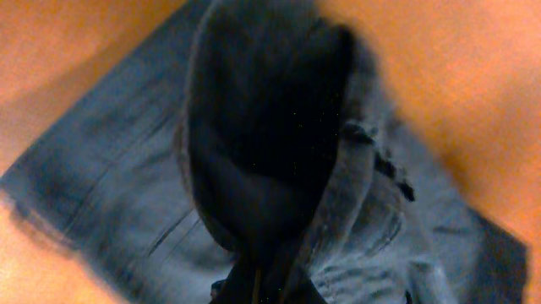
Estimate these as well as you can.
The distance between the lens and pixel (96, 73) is 163 millimetres.
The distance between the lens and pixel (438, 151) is 279 millimetres.
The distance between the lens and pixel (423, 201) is 277 millimetres.
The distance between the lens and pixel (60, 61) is 156 millimetres.
